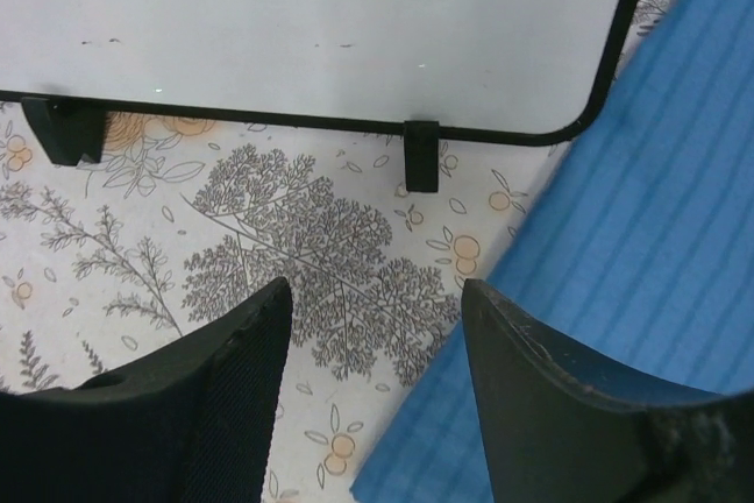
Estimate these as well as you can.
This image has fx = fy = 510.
The left/right gap between the gripper fingers and the whiteboard at pixel (449, 34) measures 0.9 inches right.
